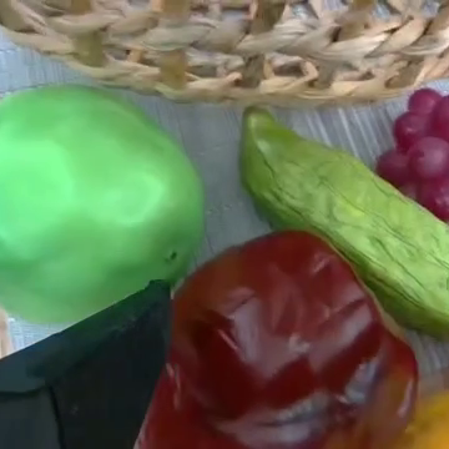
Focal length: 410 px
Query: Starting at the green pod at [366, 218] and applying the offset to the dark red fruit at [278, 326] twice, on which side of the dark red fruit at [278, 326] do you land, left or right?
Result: left
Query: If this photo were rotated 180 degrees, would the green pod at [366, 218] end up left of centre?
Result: yes
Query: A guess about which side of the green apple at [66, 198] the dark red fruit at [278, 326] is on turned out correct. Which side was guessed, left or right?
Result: right
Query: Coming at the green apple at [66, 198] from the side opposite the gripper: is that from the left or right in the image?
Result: left
